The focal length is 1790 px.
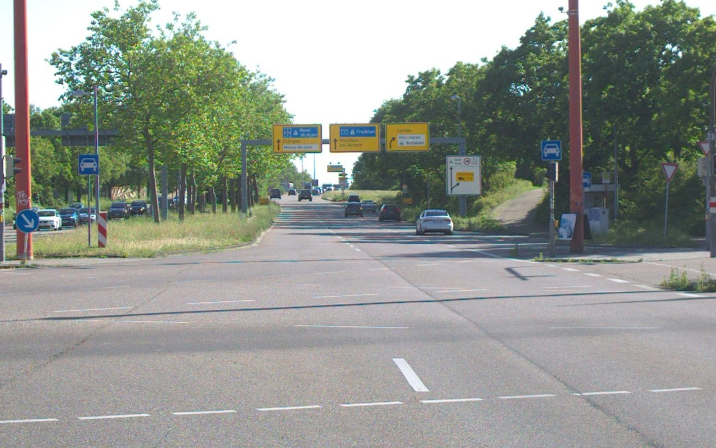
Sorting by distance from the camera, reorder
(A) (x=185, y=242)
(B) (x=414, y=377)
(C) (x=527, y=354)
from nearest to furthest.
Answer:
1. (B) (x=414, y=377)
2. (C) (x=527, y=354)
3. (A) (x=185, y=242)

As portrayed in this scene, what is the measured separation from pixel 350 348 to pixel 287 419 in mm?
6083

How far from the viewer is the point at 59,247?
51496mm

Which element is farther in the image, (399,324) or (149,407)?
(399,324)

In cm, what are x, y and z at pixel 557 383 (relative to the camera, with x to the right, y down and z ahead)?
(174, 139, 1577)

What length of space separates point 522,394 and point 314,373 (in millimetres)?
2480

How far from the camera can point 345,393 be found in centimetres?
1479

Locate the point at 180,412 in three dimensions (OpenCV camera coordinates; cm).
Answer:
(-133, 141, 1341)

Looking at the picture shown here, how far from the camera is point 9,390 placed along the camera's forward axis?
14.9 m

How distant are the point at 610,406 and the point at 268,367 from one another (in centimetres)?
405

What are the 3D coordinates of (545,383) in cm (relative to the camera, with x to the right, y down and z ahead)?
(164, 138, 1573)

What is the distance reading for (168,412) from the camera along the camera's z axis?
13451 millimetres

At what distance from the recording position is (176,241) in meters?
54.4

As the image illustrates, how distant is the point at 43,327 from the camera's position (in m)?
21.9

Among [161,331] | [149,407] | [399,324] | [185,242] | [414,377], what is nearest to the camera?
[149,407]

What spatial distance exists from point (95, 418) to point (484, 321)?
36.1 ft

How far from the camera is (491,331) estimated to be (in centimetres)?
2183

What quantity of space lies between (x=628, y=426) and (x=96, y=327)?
10448 millimetres

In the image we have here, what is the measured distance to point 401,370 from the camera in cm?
1672

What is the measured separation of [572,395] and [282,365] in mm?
3473

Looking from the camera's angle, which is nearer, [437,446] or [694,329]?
[437,446]

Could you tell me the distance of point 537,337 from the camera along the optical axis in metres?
20.9

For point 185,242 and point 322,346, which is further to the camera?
point 185,242
